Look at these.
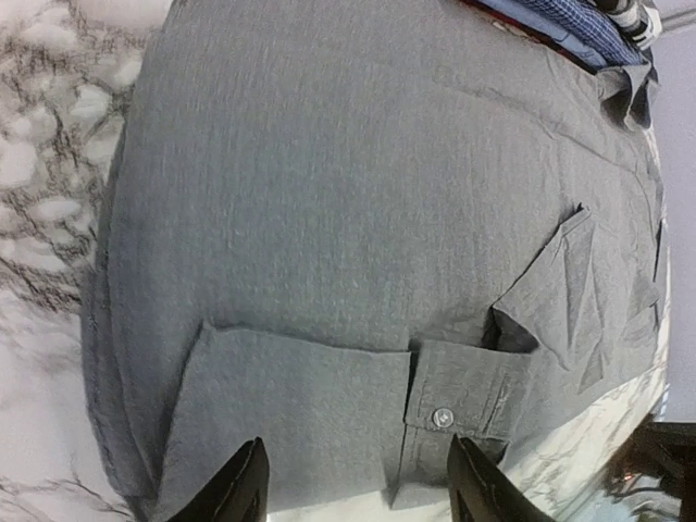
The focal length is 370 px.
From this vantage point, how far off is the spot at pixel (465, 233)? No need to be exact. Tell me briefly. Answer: I'd say 23 cm.
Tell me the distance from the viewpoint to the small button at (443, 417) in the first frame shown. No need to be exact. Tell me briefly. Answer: It's roughly 20 cm from the lens.
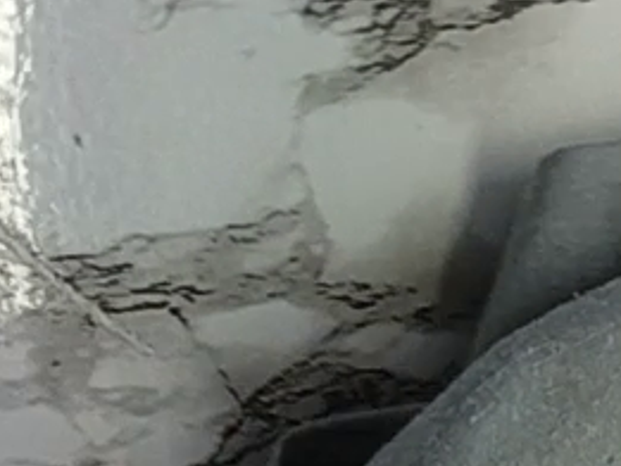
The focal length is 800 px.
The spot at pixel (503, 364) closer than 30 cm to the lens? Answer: yep
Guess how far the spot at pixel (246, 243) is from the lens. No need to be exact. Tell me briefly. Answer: About 13 cm from the camera.
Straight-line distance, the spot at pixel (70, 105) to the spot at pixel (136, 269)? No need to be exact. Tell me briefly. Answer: About 3 cm, straight-line.
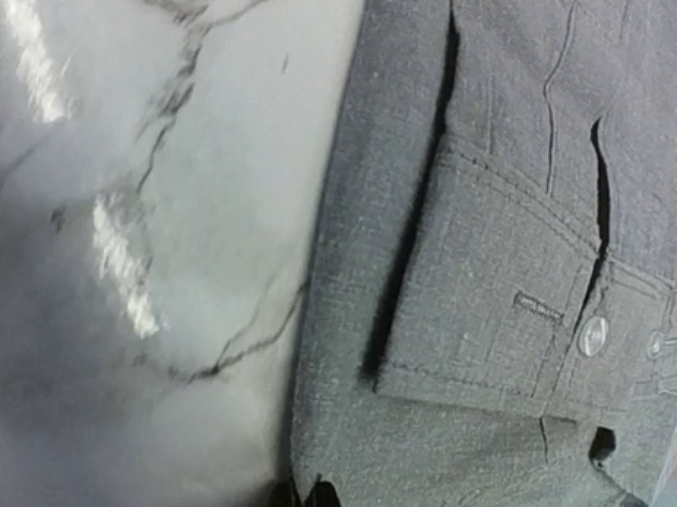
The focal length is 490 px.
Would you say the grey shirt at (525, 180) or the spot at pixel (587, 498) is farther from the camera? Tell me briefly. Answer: My answer is the spot at pixel (587, 498).
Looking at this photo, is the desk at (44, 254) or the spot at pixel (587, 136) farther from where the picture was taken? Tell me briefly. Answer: The spot at pixel (587, 136), by depth.
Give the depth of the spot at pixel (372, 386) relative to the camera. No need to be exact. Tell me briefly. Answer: I'd say 10 cm.
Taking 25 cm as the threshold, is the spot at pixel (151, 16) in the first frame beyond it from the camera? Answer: nope
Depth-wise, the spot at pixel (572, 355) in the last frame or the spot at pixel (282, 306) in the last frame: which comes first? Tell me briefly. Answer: The closer one is the spot at pixel (282, 306) in the last frame.
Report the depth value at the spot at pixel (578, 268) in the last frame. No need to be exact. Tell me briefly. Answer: It's 13 cm away.
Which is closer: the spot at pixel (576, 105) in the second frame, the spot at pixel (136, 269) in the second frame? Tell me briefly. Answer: The spot at pixel (136, 269) in the second frame is the nearer one.
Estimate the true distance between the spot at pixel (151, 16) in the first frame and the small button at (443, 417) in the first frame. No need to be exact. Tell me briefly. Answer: That's roughly 27 cm.
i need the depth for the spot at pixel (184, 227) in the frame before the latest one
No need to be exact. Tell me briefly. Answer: 12 cm.
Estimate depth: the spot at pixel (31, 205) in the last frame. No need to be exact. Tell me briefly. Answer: 6 cm.
